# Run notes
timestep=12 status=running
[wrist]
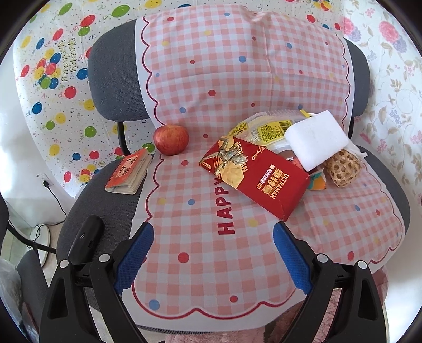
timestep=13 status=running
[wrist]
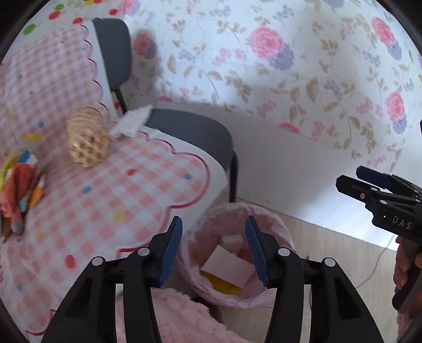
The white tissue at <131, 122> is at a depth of 32.8 centimeters.
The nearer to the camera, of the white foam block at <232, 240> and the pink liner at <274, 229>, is the pink liner.
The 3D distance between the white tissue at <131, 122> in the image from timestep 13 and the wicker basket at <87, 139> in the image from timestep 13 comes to 16.0 centimeters.
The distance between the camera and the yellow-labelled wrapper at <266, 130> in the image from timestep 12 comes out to 27.1 centimeters.
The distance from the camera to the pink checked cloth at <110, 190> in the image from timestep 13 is 18.2 centimeters.
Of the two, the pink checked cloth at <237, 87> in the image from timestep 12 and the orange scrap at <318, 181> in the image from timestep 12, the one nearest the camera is the orange scrap.
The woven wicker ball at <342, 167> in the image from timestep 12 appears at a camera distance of 22.2 centimeters.
